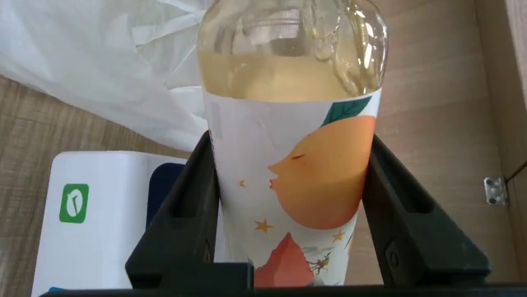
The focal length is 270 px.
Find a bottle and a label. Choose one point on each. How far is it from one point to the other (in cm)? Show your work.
Bottle: at (291, 53), depth: about 7.1 cm
Label: at (291, 147), depth: about 7.9 cm
Gap across the image: about 2.5 cm
Depth gap = 7.9 - 7.1 = 0.8 cm
Total distance = sqrt(gap across the image^2 + depth gap^2) = sqrt(2.5^2 + 0.8^2) = 2.6 cm
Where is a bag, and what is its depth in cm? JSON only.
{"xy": [101, 53], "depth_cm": 10.7}
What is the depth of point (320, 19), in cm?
7.1
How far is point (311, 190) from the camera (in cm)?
8.7
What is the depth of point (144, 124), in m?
0.147
